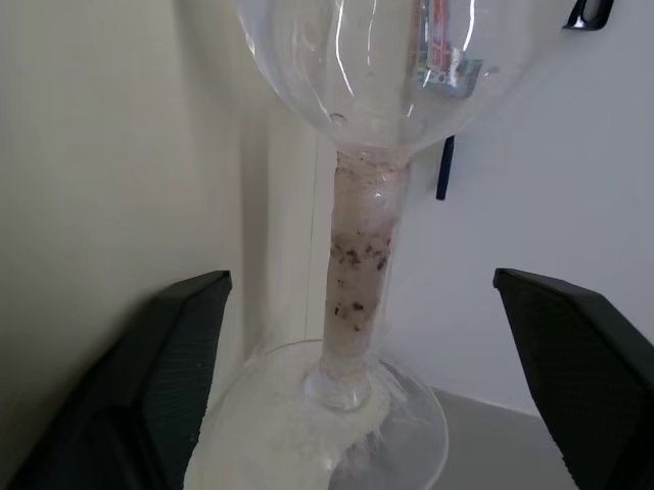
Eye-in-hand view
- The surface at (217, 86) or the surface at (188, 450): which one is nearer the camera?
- The surface at (188, 450)
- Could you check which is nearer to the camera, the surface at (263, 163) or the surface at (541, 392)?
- The surface at (541, 392)
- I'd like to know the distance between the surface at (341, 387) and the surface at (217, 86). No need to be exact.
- 9cm
